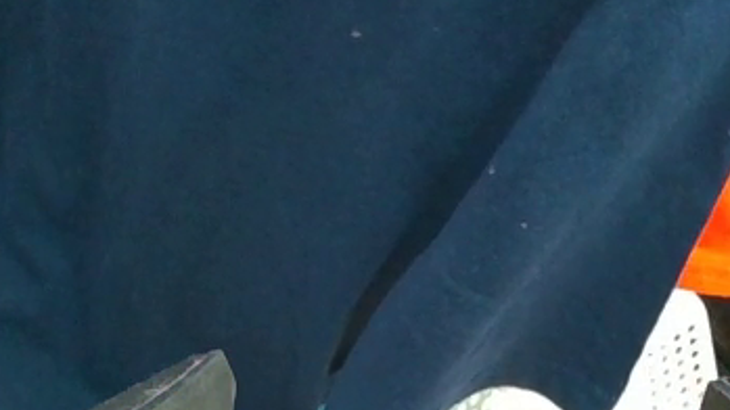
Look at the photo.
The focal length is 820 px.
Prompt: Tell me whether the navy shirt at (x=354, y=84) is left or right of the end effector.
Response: Left.

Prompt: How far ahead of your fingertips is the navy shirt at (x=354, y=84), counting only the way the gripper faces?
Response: 14.4 cm.

